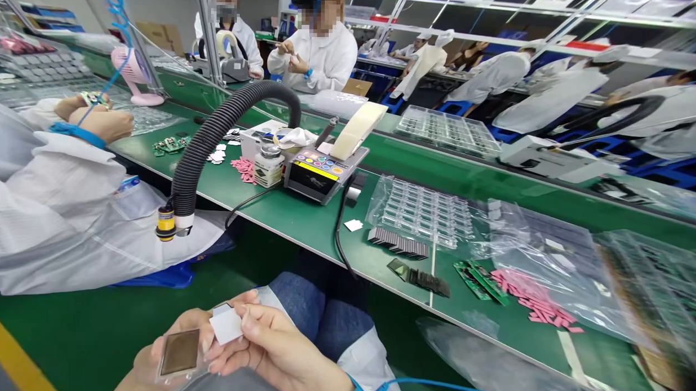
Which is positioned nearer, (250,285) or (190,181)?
(190,181)

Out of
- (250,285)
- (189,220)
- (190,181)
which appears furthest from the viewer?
(250,285)

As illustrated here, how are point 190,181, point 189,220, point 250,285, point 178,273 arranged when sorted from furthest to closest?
point 250,285, point 178,273, point 189,220, point 190,181

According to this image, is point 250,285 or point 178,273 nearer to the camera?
point 178,273

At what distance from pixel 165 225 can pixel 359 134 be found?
31.5 cm

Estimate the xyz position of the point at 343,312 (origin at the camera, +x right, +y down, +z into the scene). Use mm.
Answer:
(-13, 372, 452)

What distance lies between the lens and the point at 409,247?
1.251 feet

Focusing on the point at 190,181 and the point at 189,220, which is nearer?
the point at 190,181

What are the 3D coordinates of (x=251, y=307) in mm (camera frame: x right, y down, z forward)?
(-104, 170, 175)

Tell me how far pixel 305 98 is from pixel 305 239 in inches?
39.04

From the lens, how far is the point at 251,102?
0.636ft

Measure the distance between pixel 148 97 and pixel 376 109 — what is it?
0.771m

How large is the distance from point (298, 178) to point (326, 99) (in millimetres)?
681

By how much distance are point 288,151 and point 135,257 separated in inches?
19.38

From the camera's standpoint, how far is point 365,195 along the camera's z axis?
475mm

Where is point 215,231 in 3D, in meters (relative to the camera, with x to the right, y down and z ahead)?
(-0.358, 0.138, 0.400)

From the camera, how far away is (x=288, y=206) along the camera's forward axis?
368 mm

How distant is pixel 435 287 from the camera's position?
0.373m

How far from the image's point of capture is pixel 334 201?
42.5 centimetres

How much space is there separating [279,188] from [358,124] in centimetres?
23.0

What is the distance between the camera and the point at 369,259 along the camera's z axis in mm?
359

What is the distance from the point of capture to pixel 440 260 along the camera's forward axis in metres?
0.427

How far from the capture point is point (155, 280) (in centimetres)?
51.1
